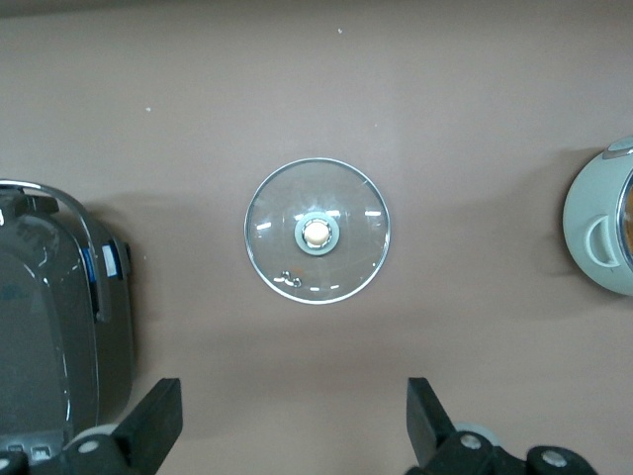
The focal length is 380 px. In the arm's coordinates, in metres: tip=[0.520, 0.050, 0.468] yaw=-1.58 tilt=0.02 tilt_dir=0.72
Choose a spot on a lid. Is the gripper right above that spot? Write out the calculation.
Lid: at (317, 228)
Where the gripper would land: (317, 258)
Offset right in the image ≈ 0.003 m
Offset up in the image ≈ 0.052 m
Image right, in the arm's axes = (cos(yaw), sin(yaw)) = (cos(-1.58), sin(-1.58)) = (-0.009, -1.000)
Image up, in the arm's axes = (-sin(yaw), cos(yaw)) = (1.000, -0.009)
Move = offset right × image right + offset up × image up = 0.003 × (-0.009, -1.000) + 0.052 × (1.000, -0.009) = (0.052, -0.003) m
Goal = tip + move = (0.520, 0.050) + (0.052, -0.003) = (0.572, 0.047) m
Length of the move = √(0.052² + (-0.003)²) = 0.052 m
Lined up (within 0.02 m)? 0.052 ≥ 0.02, so no
